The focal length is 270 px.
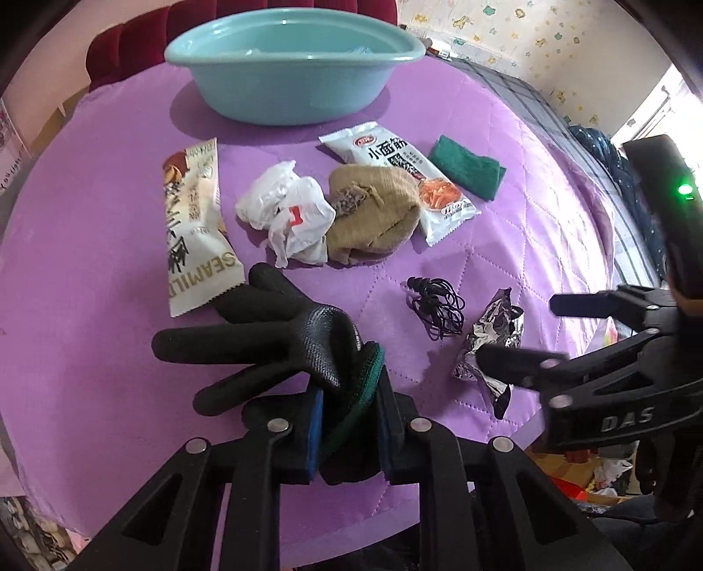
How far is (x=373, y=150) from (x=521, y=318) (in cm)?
17.7

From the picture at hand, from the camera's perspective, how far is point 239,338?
0.362 feet

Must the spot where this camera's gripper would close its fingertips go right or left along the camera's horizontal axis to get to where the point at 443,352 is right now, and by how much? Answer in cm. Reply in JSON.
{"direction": "right", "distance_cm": 6.6}

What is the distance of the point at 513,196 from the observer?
0.235 meters

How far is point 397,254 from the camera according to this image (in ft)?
0.626

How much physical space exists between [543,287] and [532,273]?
0.018m

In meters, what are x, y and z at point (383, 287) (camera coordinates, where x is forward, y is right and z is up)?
(0.180, 0.025, 0.011)

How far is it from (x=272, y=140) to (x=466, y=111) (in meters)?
0.279

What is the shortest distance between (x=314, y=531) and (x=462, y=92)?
0.556 metres

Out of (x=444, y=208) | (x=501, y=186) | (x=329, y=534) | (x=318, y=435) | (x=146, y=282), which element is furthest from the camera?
(x=501, y=186)

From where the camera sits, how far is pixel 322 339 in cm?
10.8

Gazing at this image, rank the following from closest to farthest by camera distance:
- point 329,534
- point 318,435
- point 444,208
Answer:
point 318,435 → point 329,534 → point 444,208

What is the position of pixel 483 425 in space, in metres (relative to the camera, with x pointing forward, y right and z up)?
(0.161, 0.098, -0.087)

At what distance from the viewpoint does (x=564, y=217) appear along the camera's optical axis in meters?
0.247

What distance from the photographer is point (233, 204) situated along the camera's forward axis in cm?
18.2

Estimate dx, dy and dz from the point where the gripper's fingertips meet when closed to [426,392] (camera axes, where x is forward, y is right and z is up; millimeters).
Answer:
(32, 52, -22)

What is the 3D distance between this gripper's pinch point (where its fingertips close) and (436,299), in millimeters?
81

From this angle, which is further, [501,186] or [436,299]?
[501,186]

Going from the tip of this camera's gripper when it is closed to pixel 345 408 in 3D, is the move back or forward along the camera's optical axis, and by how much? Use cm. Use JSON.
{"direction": "back", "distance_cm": 3.5}

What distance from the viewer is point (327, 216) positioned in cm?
13.6

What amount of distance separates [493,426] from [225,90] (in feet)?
1.112

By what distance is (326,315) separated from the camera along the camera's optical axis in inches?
4.48

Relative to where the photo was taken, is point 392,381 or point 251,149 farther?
point 251,149

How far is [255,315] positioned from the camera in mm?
121

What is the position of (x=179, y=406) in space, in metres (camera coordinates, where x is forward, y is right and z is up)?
(0.133, -0.101, -0.062)

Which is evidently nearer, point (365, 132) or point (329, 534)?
point (329, 534)
